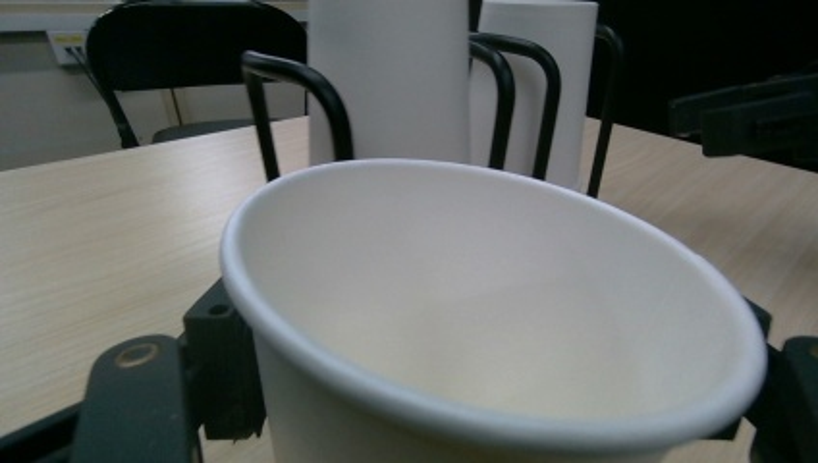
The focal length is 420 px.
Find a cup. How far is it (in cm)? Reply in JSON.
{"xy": [489, 325], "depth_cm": 9.9}
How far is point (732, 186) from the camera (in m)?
0.370
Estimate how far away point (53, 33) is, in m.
1.080
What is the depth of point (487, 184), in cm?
9.8
